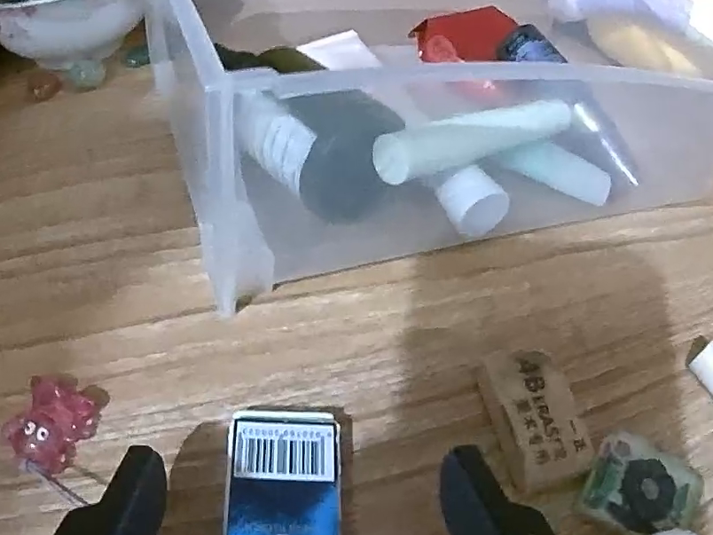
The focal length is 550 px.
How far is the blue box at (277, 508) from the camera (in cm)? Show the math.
Real size: about 2.7 cm
Edge pixels: (225, 508), (340, 510)
Apparent size = sqrt((340 - 225)^2 + (510 - 508)^2) = 115 px
Distance = focal length * real size / apparent size = 550 * 2.7 / 115 = 12.9 cm
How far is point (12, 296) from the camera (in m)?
0.161
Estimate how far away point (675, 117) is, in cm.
15.7
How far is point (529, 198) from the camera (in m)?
0.175
